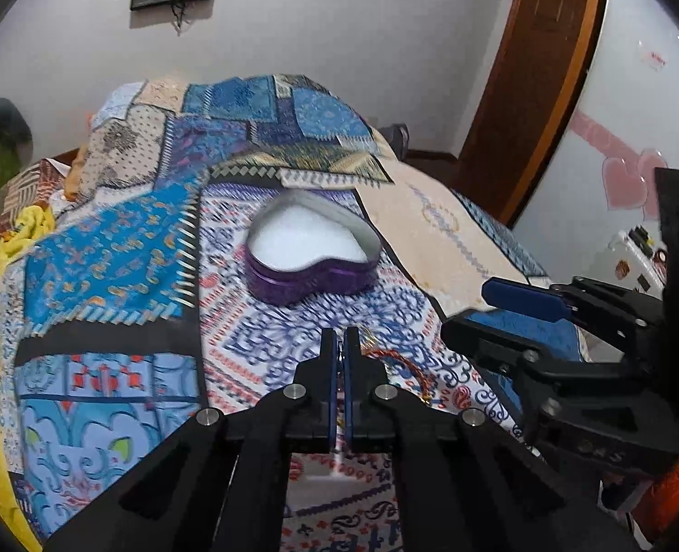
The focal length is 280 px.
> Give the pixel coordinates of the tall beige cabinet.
Can't see any tall beige cabinet.
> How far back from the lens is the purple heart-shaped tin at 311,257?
Roughly 0.193 m.
